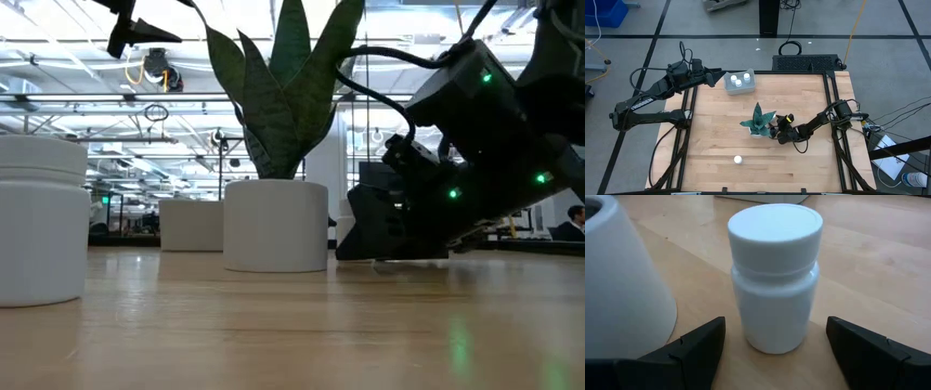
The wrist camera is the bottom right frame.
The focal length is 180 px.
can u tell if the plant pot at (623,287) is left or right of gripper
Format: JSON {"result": "left"}
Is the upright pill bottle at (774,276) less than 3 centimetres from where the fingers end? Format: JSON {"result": false}
